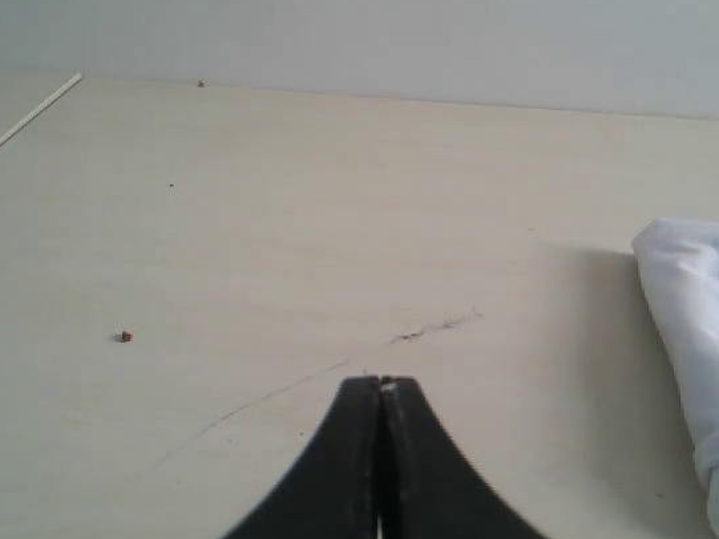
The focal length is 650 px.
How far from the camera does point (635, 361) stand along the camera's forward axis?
0.373 m

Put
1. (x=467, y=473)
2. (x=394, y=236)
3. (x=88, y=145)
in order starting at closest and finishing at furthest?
(x=467, y=473)
(x=394, y=236)
(x=88, y=145)

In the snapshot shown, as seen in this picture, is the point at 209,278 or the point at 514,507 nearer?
the point at 514,507

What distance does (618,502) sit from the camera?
11.87 inches

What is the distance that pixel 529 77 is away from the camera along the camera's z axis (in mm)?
651

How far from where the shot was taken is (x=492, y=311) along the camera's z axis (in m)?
0.407

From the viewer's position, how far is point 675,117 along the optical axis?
656 mm

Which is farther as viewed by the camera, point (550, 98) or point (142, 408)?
point (550, 98)

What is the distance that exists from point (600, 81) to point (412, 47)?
0.624 feet

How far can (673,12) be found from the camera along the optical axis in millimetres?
597

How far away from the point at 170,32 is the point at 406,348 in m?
0.455

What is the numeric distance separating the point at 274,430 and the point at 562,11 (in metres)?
0.485

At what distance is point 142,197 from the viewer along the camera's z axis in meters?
0.507

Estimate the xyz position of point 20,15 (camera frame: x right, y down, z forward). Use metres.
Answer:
(-0.341, -0.257, 0.669)

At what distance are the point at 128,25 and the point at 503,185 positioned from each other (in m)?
0.412

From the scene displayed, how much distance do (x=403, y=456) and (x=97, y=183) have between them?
1.611 feet

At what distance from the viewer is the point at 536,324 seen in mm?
398

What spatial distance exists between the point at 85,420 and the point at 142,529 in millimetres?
73

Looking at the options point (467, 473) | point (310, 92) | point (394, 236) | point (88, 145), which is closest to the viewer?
point (467, 473)

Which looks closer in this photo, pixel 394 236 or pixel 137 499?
pixel 137 499

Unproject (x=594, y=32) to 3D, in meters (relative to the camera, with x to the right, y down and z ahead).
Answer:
(0.224, -0.226, 0.617)

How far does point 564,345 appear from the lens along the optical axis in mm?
384

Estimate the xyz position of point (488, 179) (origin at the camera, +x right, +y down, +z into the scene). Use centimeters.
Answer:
(10.8, -7.5, 54.4)
